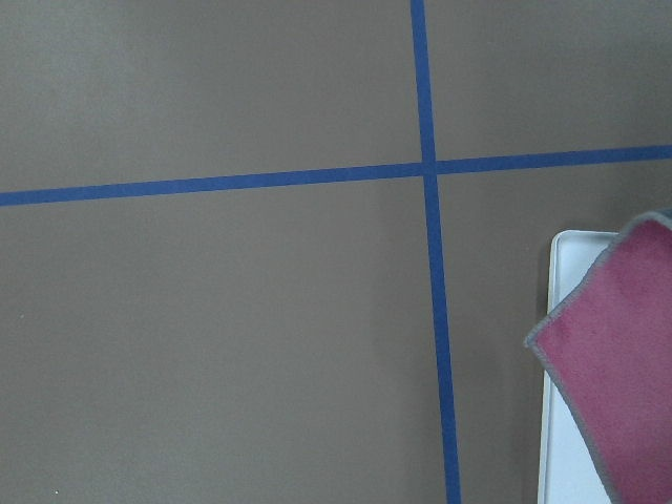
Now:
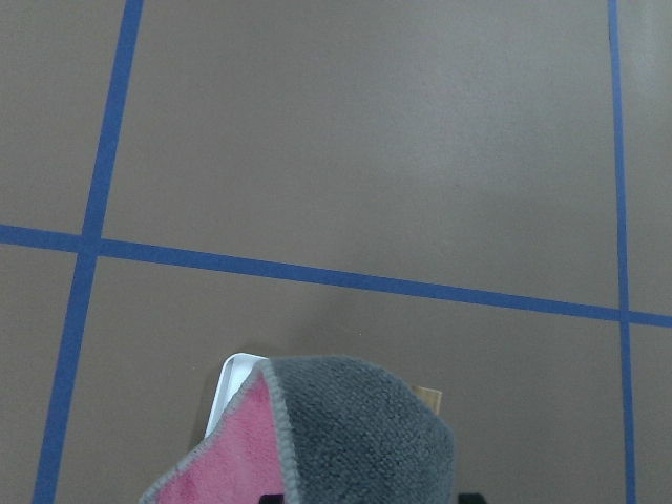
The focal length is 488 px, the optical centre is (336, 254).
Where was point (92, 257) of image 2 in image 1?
[434, 177]
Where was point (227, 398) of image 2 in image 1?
[560, 268]
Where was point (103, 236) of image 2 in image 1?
[438, 159]
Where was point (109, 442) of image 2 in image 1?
[477, 310]
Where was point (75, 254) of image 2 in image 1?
[421, 177]
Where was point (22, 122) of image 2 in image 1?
[362, 86]
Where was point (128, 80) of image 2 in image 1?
[426, 28]
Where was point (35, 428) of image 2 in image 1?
[425, 305]
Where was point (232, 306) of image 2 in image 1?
[548, 194]
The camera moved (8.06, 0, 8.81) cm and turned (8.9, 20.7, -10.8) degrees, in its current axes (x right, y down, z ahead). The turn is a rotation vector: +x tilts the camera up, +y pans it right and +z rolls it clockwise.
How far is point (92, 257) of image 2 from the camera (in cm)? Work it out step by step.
In image 1: (434, 177)
Lens distortion: small
With the camera's turn undone = (434, 177) rotated by (-8.9, -20.7, 10.8) degrees = (262, 257)
Disparity in x = 262 − 92 = 170 px
Pixels from centre = 262 − 336 = -74 px
Depth = (focal length × move right − pixels from centre × move ahead) ÷ disparity = (488 × 8.06 − (-74) × 8.81) ÷ 170 = (3933.28 − (-651.94)) ÷ 170 = 4585.22 ÷ 170 = 27.0 cm
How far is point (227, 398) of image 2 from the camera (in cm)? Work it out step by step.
In image 1: (560, 268)
Lens distortion: small
With the camera's turn undone = (560, 268) rotated by (-8.9, -20.7, 10.8) degrees = (360, 364)
Disparity in x = 360 − 227 = 133 px
Pixels from centre = 360 − 336 = 24 px
Depth = (focal length × move right − pixels from centre × move ahead) ÷ disparity = (488 × 8.06 − 24 × 8.81) ÷ 133 = (3933.28 − 211.44) ÷ 133 = 3721.84 ÷ 133 = 28.0 cm
